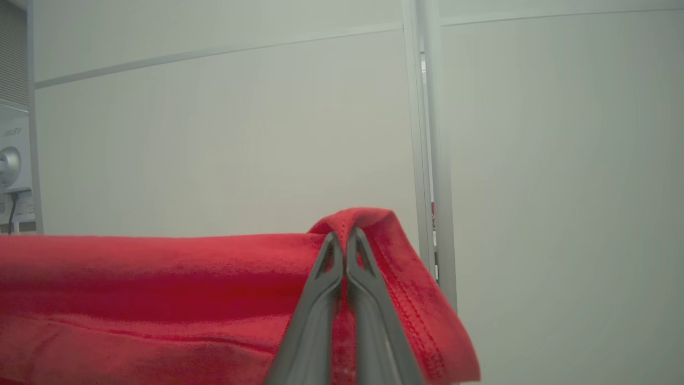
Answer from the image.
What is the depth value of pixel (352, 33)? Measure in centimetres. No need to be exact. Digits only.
45
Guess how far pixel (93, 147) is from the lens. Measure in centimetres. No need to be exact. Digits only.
52
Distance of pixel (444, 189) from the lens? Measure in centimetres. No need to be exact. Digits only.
45
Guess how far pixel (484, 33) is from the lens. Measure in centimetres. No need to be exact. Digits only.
42
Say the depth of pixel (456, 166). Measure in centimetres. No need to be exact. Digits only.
45
